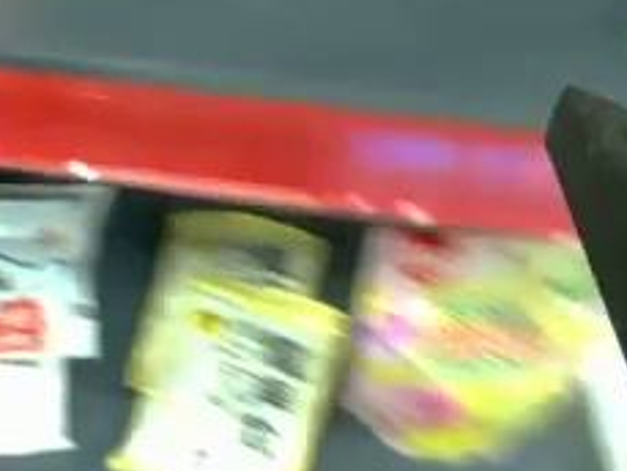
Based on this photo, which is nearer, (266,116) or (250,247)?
(266,116)

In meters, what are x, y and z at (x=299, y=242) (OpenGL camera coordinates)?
(-0.015, -0.005, -0.821)

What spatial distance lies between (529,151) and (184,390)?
408 millimetres

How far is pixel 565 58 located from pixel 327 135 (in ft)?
0.351

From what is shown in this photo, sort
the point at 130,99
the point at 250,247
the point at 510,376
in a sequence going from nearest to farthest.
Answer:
the point at 130,99, the point at 510,376, the point at 250,247

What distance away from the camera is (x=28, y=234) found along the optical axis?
0.735 m

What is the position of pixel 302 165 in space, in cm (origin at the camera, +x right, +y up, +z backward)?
(-0.5, 2.8, -36.2)

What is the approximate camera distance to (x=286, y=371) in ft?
2.364

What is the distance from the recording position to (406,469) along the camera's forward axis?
0.705 m

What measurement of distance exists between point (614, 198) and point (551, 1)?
323 millimetres

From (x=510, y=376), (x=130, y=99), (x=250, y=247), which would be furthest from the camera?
(x=250, y=247)

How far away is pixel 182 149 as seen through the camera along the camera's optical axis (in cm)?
35.7

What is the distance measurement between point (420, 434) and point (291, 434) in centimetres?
9.1

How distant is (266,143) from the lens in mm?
357

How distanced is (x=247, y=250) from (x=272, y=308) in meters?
0.066

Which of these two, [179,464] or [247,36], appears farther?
[179,464]

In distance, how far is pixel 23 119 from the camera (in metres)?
0.350

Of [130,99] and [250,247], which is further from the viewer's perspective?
[250,247]

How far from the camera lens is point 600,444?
0.777m

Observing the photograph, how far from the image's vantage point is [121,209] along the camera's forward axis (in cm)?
81.1

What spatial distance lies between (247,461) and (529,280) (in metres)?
0.234

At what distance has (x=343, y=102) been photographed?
35.4cm

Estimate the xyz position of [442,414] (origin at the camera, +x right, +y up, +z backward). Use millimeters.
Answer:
(84, -123, -676)
